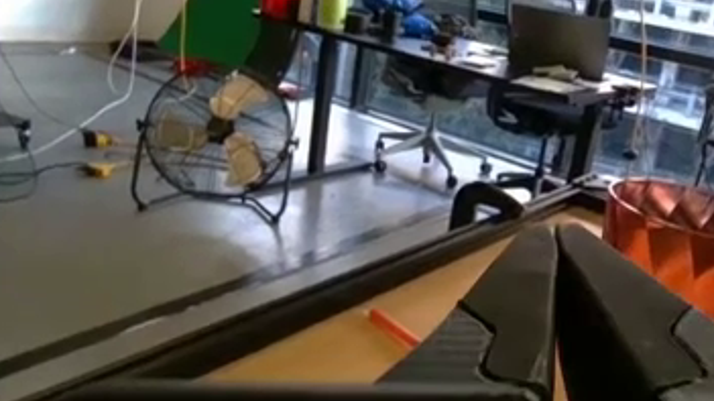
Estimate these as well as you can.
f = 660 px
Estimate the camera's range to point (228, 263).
Around 238.1 cm
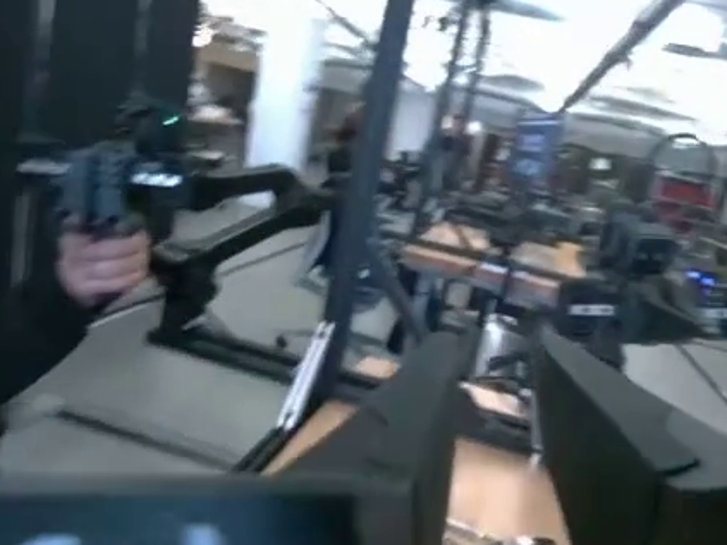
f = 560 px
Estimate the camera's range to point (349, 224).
Around 72.5 cm
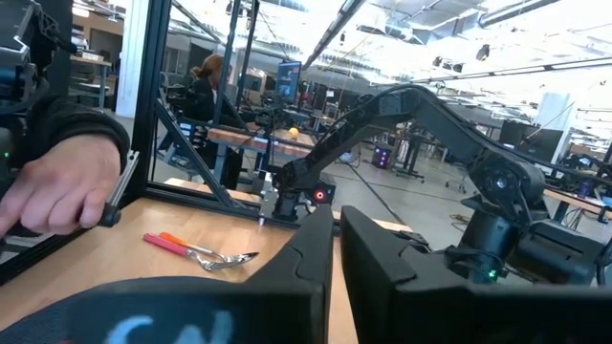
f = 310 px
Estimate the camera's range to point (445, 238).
Around 300.0 cm
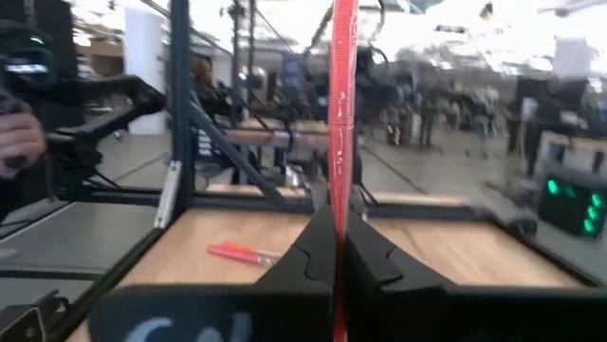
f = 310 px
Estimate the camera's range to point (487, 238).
Around 66.5 cm
